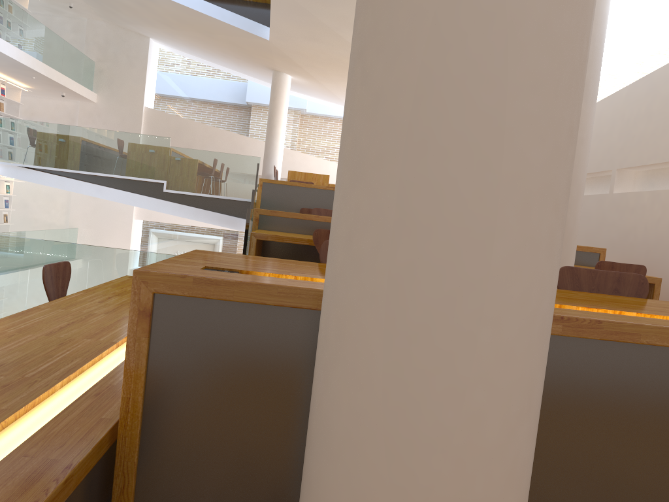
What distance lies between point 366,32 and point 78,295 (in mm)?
2493

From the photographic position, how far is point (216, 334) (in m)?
1.34

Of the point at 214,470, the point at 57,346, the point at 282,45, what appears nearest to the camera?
the point at 214,470

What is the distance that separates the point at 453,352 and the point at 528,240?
213 mm

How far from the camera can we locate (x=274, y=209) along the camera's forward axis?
7.88m

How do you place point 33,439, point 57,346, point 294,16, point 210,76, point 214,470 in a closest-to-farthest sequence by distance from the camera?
point 33,439 < point 214,470 < point 57,346 < point 294,16 < point 210,76

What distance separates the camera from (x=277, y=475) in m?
1.37

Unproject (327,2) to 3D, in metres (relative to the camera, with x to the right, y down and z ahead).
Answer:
(-0.09, -3.16, 7.37)

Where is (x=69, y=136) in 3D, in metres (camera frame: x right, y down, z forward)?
(-4.63, -1.99, 10.13)

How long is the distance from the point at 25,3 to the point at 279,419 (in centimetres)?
1466

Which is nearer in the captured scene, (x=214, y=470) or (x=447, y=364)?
(x=447, y=364)

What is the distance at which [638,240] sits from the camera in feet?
18.6

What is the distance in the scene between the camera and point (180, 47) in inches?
557

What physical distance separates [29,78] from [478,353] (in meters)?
13.4

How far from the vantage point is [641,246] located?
221 inches

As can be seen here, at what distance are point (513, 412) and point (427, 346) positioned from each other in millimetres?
188

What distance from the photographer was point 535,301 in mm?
944

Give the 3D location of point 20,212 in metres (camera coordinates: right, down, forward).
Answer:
(-7.86, -0.97, 14.51)

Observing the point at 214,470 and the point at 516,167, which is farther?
the point at 214,470

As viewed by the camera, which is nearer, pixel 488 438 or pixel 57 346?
pixel 488 438

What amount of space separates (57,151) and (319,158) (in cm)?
651

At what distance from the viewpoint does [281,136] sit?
42.5 ft

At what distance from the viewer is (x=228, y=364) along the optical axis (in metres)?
1.35
